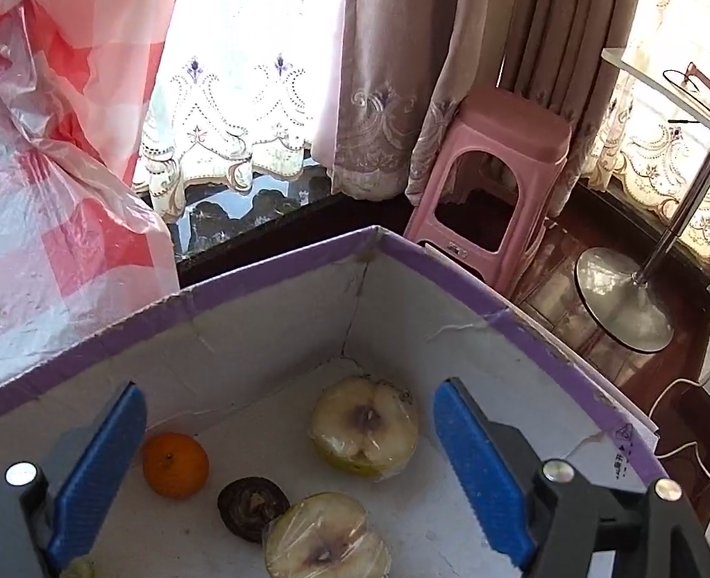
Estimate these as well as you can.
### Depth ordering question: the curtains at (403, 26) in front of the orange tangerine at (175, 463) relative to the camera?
nope

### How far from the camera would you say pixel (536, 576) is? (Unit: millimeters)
approx. 51 mm

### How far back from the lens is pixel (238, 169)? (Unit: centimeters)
approx. 104.4 cm

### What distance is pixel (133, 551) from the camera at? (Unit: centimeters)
approx. 18.5 cm

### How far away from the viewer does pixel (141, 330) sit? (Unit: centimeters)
approx. 16.2 cm

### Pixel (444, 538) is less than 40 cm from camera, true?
yep

